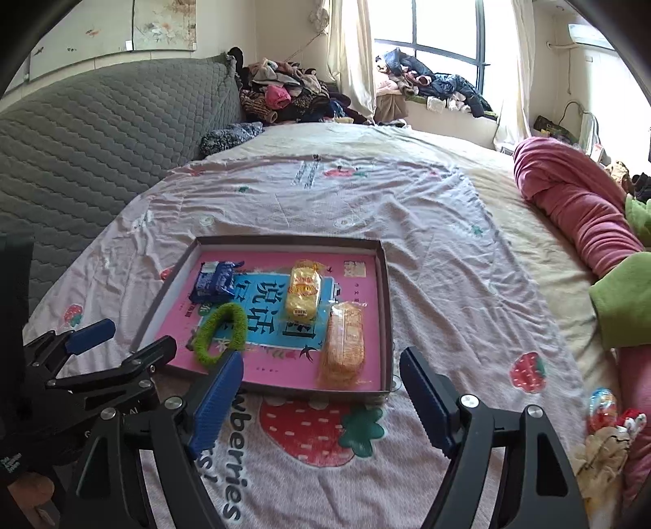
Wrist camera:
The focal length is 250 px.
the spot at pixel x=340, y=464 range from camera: 18.2 centimeters
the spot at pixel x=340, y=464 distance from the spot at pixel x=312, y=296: 18.5 centimeters
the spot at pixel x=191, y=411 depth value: 7.0 centimeters
